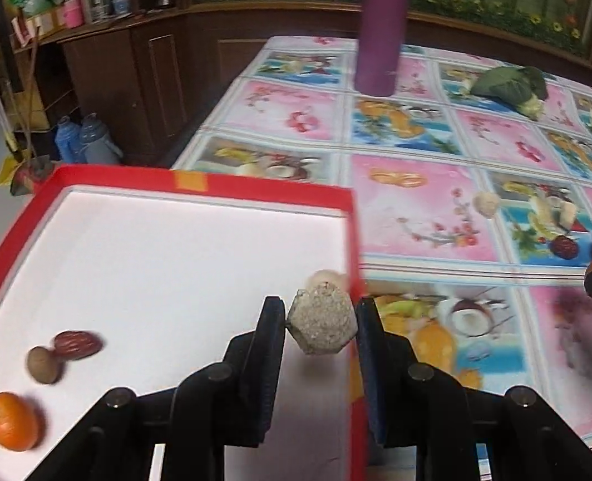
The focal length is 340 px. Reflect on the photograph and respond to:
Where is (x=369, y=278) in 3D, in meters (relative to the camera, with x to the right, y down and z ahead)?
(0.050, 0.026, 0.231)

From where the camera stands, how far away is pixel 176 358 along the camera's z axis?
17.9 cm

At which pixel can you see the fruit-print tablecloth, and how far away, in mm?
(489, 152), 341 mm

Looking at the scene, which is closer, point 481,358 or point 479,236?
point 481,358

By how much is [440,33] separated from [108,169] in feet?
4.11

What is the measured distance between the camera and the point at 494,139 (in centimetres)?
36.3

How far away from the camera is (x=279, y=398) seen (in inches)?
6.67

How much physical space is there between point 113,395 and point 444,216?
0.886 ft

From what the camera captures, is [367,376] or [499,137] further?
[499,137]

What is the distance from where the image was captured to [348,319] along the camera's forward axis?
0.358 feet

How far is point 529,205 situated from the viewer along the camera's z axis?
0.917 feet

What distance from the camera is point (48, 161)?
156.6cm

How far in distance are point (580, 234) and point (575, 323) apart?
11.4 centimetres

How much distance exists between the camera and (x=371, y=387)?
0.266ft

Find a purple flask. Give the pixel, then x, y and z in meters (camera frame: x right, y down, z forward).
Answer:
[384,16], at (0.106, -0.274, 0.348)

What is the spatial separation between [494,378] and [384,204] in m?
0.17

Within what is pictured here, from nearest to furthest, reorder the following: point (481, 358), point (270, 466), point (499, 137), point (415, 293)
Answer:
point (270, 466), point (481, 358), point (415, 293), point (499, 137)

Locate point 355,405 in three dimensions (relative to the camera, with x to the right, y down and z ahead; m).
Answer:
(0.027, 0.080, 0.152)

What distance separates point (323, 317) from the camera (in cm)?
11.1

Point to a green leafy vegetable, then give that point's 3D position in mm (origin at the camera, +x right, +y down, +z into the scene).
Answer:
(510,87), at (324, -230, 409)
